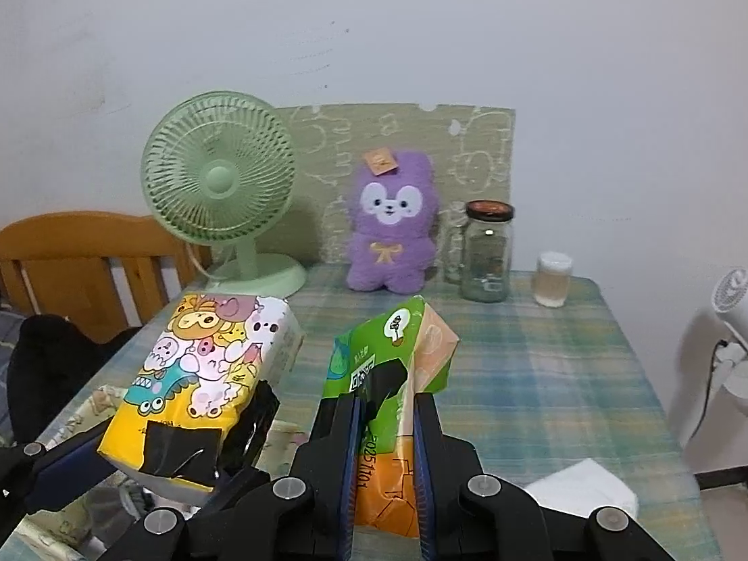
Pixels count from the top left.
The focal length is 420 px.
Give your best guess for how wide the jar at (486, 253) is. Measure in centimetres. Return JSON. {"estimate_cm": 7.1}
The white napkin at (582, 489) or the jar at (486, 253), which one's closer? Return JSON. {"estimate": "white napkin"}
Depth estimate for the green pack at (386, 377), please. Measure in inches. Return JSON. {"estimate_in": 4.6}
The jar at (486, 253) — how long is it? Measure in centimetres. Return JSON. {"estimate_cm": 14.9}
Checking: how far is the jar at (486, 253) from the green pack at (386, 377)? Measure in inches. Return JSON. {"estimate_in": 19.4}
